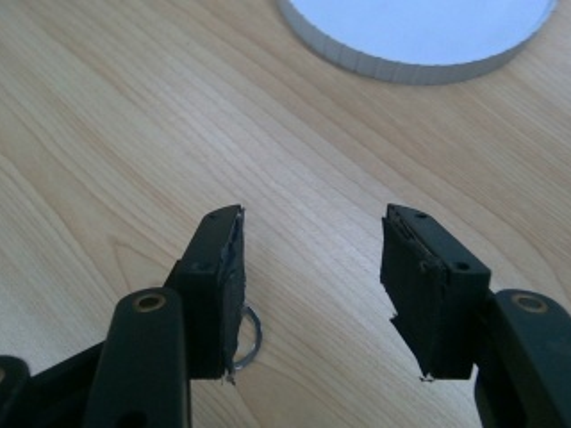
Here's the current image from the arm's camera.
Input: Please tell me the depth of the surface at (314, 377) as seen from the camera. [centimeters]
Output: 16
Input: Say which is more distant from the camera: the surface at (307, 364) or the surface at (359, 68).
Output: surface at (359, 68)
Input: What's the depth of the surface at (402, 343) in this frame, in centimeters?
Output: 17
Input: Does the gap between the lens and the surface at (327, 200) exceed 12 cm? Answer yes or no.
Output: Yes.
Input: Check which of the surface at (463, 184) and the surface at (477, 332) is farther from the camera.
Output: surface at (463, 184)
